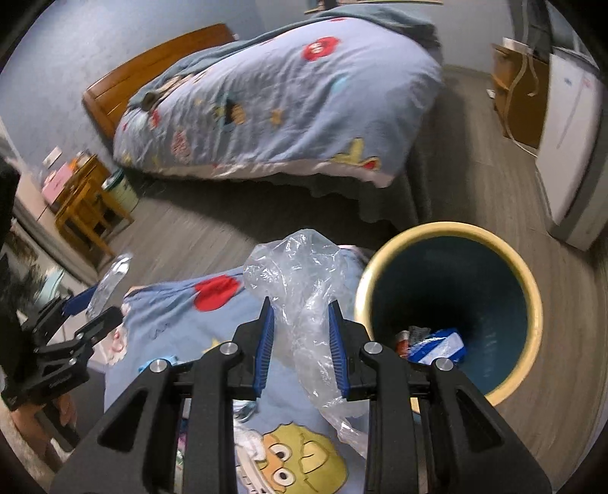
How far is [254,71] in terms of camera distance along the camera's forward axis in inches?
16.49

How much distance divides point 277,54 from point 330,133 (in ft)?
0.92

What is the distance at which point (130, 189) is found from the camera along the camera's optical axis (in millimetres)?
1284

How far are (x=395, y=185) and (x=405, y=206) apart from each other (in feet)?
0.19

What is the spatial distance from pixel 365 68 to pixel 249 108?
1.057 ft

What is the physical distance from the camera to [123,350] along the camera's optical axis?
13.54 inches

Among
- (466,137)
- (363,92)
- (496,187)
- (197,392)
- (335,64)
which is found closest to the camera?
(197,392)

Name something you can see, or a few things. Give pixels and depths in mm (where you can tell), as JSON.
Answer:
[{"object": "crumpled clear plastic bag", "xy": [300, 273]}, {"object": "blue-and-white wrapper", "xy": [441, 345], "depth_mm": 359}, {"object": "yellow-rimmed bin", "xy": [532, 288]}]

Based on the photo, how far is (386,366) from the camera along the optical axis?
0.07 m

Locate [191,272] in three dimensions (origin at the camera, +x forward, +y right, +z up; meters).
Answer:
(0.764, -0.387, -0.083)

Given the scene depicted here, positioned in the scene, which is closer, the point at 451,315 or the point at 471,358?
the point at 471,358

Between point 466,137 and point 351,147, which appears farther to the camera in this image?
point 466,137

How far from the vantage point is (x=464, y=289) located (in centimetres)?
33.9

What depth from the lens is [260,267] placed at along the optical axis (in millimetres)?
129

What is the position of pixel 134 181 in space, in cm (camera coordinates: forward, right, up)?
(141.4, -128.0, 51.9)

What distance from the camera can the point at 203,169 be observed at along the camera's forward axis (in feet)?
2.41

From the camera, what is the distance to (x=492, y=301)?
0.28 m

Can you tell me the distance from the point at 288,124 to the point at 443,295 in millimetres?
444
